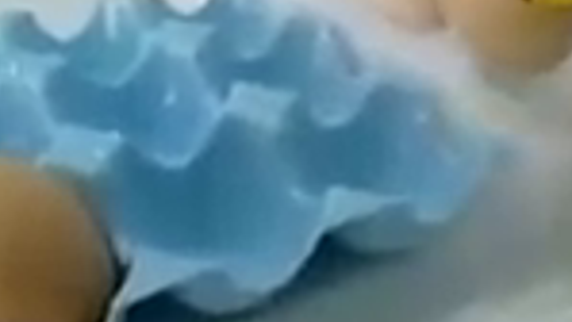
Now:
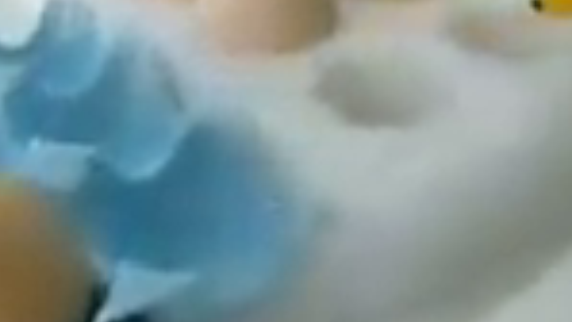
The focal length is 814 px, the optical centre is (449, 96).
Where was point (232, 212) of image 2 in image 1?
[414, 159]
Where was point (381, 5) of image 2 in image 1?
hidden
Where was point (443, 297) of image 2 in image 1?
out of view
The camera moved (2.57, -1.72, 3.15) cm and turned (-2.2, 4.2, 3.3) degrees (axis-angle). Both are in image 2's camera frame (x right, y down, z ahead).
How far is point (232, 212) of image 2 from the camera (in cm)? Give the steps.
Same point in image 1: (414, 159)
Lens distortion: too large to triangulate
Estimated depth: about 18.0 cm
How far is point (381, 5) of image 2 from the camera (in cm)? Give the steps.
Same point in image 1: hidden, so can't triangulate
Estimated depth: about 25.6 cm
